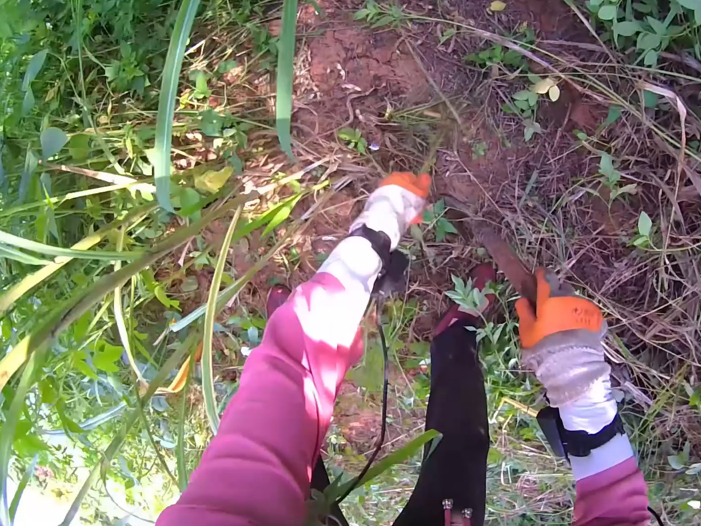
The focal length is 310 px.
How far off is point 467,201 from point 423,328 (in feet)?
1.188

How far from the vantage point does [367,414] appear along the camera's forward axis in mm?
1126

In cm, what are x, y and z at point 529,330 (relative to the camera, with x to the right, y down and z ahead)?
(19.3, 7.6, 28.8)

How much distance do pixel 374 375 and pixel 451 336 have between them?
0.361 meters

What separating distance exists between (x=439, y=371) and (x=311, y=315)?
462mm

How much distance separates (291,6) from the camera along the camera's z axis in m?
0.120

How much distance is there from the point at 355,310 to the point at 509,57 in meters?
0.593

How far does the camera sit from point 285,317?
11.24 inches

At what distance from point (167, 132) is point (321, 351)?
22.1 centimetres

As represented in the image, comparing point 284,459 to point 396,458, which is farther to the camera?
point 396,458

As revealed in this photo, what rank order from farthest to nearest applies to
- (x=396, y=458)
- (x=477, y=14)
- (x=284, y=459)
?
(x=477, y=14), (x=396, y=458), (x=284, y=459)

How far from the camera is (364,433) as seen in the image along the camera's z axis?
45.60 inches

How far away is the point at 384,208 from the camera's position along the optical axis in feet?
1.329

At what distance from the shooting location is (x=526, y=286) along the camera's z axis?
0.353 metres

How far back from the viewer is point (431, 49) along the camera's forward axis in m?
0.551

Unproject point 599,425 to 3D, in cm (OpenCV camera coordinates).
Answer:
(23.9, 16.7, 19.3)

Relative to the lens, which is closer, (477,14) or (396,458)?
(396,458)

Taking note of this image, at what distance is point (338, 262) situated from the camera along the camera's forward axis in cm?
34.7

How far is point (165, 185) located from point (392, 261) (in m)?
0.307

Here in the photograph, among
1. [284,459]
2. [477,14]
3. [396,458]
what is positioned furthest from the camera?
[477,14]

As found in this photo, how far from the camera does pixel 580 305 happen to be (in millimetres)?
248

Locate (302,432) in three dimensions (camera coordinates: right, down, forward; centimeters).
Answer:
(-3.9, 12.7, 20.3)
